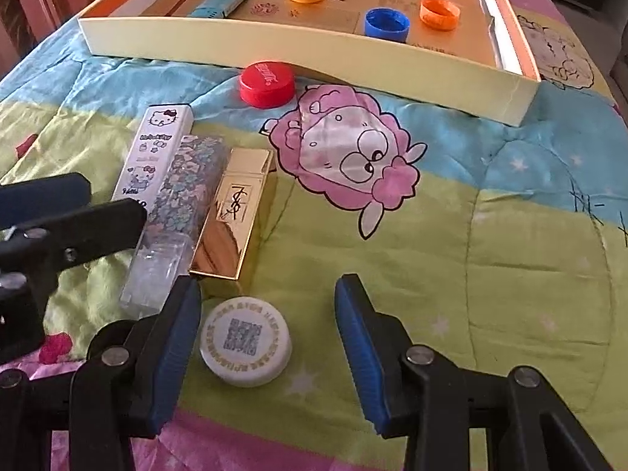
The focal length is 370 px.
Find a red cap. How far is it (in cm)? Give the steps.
Location: (266, 86)
Opposite edges: (238, 85), (294, 85)
Size in the image = 294 − 238 = 56 px
Actual size ≈ 2.9 cm
Distance from the camera = focal length × actual size ÷ size in the image = 370 × 2.9 ÷ 56 = 19.2 cm
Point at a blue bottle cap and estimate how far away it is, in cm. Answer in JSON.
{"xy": [383, 23], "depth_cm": 23.2}
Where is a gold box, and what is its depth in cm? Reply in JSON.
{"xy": [225, 255], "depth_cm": 12.6}
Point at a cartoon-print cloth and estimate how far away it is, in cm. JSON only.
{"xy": [511, 247], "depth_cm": 13.5}
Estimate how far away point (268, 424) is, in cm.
10.4
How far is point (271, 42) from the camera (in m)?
0.195
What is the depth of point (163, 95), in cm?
20.9
